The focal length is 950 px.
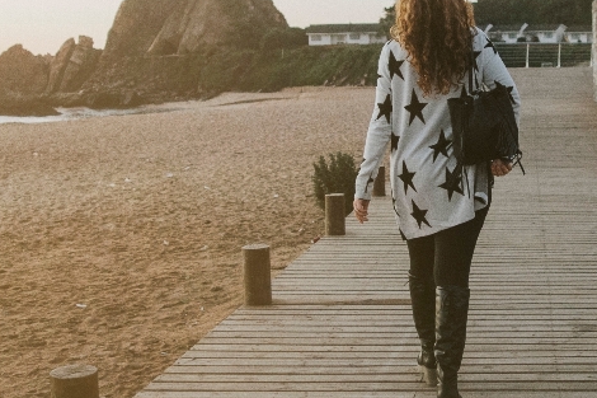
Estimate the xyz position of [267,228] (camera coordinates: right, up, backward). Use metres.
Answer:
(-0.37, -0.35, -11.62)

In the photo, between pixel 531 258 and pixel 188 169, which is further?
pixel 188 169

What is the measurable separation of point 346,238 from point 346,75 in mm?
45552

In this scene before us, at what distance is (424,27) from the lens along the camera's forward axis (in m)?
3.60

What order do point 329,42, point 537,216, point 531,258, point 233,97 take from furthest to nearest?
point 329,42, point 233,97, point 537,216, point 531,258

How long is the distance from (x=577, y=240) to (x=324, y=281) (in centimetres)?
259

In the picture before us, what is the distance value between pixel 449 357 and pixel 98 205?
10901mm

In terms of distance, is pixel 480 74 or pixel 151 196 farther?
pixel 151 196

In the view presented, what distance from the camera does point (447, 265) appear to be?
3789mm

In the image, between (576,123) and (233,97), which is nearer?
(576,123)

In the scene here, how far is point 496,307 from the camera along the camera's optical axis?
6.04 m

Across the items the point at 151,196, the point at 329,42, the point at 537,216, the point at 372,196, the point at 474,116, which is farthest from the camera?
the point at 329,42

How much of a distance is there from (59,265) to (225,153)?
35.4 ft

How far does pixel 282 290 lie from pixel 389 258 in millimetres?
1309

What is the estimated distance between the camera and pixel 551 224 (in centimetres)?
909

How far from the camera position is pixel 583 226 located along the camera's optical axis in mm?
8883

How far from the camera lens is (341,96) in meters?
40.4

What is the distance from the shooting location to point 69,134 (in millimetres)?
28227

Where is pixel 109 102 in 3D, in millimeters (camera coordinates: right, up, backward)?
(-12467, 6481, -64670)

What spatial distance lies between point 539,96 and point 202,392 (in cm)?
2281

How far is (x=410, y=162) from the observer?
12.3 ft

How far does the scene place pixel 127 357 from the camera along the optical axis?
663 centimetres

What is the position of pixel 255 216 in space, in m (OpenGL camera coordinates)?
(-0.54, -0.23, -12.46)
